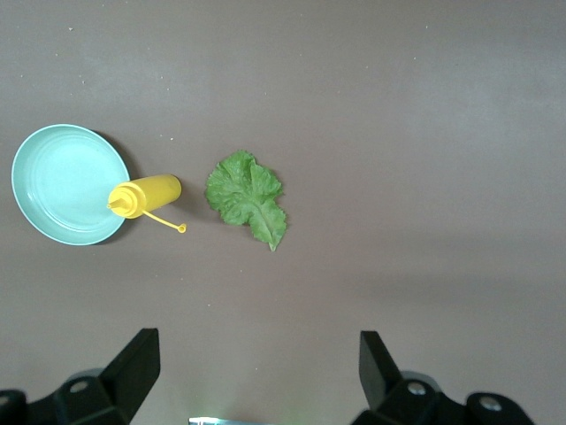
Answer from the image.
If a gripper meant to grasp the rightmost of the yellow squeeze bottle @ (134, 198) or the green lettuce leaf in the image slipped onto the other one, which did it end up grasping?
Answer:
the yellow squeeze bottle
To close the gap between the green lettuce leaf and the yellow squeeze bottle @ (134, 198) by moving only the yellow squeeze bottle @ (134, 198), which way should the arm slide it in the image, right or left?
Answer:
right
